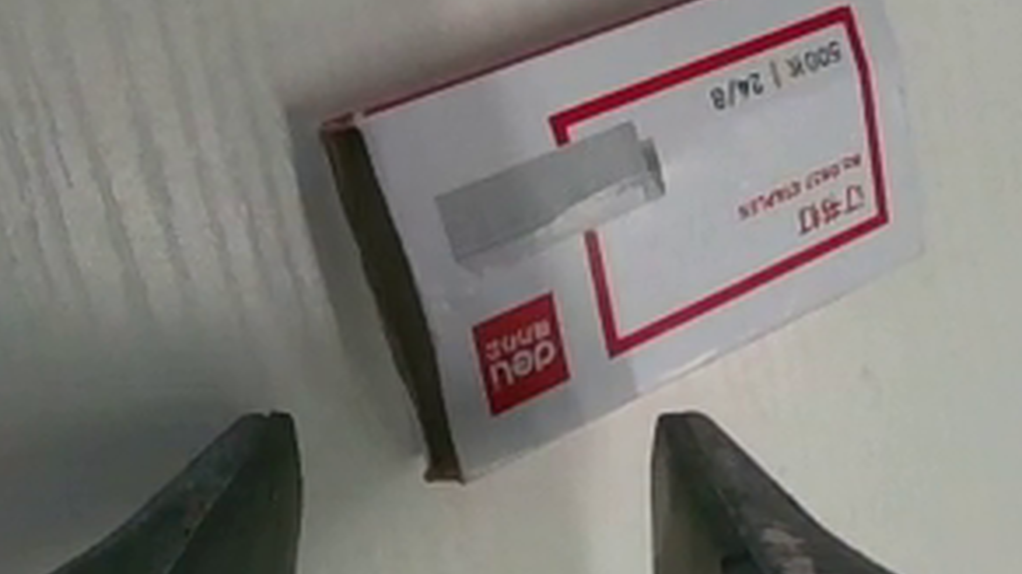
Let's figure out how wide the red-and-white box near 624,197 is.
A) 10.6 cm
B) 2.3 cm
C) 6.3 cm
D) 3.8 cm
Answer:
D
